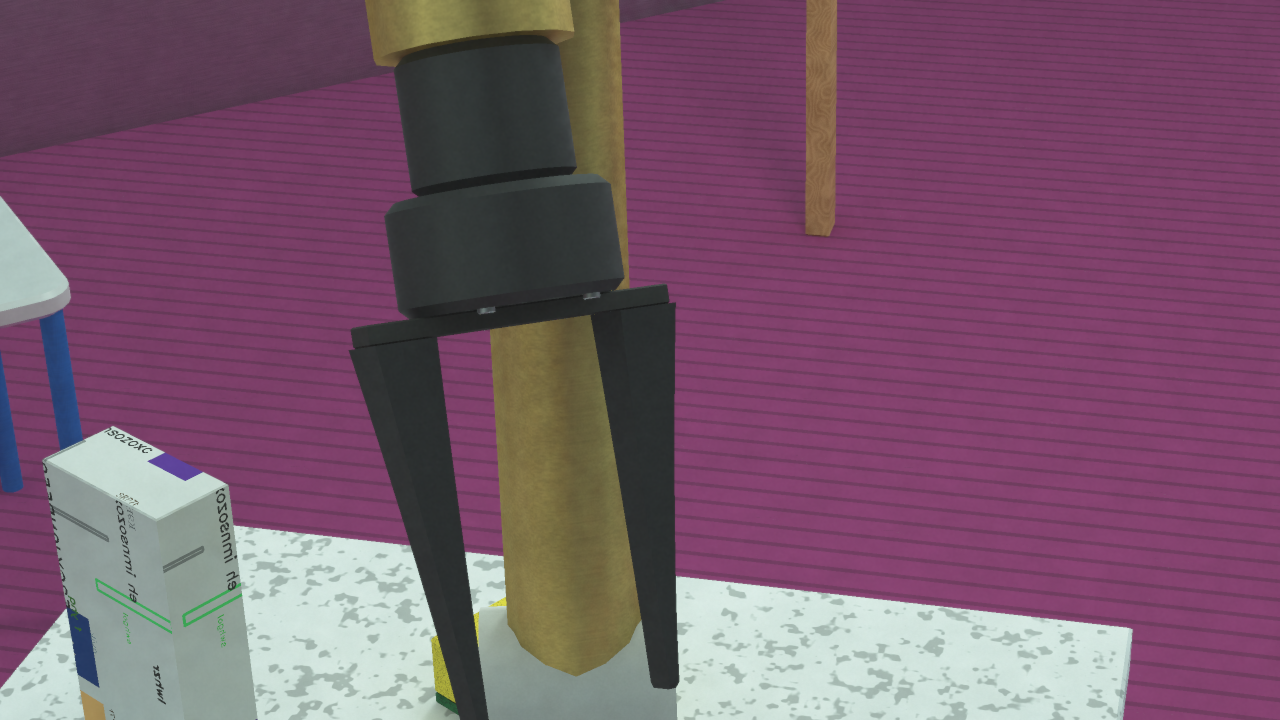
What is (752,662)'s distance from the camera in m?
1.305

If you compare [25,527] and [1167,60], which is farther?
[1167,60]

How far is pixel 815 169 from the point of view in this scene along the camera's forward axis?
12.771 ft

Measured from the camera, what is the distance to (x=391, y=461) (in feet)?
2.239

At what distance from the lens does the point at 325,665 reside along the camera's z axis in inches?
51.71

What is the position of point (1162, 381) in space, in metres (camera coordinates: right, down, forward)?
(0.745, 0.031, 3.486)

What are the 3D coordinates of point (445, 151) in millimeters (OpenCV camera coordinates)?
(-54, -58, 680)

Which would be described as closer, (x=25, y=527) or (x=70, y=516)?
(x=70, y=516)

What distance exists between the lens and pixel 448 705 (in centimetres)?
127.2

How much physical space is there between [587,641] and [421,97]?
0.393m

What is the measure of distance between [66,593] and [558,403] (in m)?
0.364

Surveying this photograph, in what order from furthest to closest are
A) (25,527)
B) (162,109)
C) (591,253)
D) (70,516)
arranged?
1. (162,109)
2. (25,527)
3. (70,516)
4. (591,253)

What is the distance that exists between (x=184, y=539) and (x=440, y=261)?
0.517 m

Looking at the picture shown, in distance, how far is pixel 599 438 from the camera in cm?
99.3

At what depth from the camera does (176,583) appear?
3.797ft

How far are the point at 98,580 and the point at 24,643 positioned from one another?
73.44 inches

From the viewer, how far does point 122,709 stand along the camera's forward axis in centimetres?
122.9

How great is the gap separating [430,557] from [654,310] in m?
0.100

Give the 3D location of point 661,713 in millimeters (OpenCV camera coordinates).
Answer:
(9, 149, 1029)

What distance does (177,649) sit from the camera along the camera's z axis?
1171 millimetres

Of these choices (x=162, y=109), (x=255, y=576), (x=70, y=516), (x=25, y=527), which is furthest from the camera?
(x=162, y=109)

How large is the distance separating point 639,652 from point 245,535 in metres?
0.462
